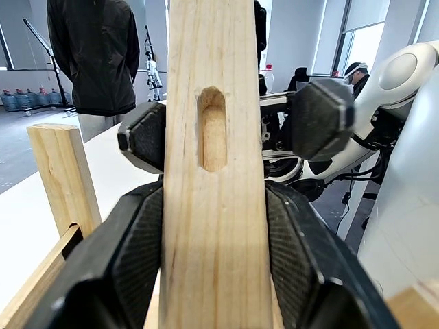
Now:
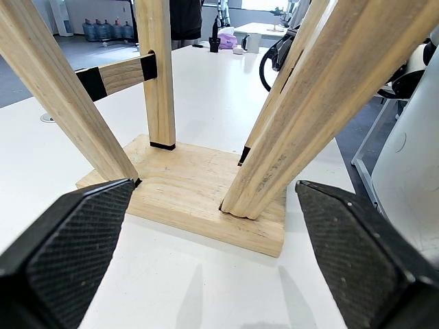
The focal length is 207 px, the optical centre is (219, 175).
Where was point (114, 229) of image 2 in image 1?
on the gripper
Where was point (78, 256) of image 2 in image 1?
on the gripper
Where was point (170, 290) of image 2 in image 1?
out of view
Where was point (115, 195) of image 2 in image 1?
on the gripper
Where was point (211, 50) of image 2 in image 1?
hidden
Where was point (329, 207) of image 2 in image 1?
on the gripper
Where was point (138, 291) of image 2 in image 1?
out of view
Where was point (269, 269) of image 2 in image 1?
out of view
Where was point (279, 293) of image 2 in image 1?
out of view
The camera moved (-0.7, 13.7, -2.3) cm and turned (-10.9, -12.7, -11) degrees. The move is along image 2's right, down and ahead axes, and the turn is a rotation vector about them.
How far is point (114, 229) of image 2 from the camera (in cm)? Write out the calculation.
Match in image 1: it moves with the camera, so can't triangulate
Estimated depth ≈ 8.3 cm
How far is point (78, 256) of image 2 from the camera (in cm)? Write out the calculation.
Match in image 1: it moves with the camera, so can't triangulate
Estimated depth ≈ 6.1 cm
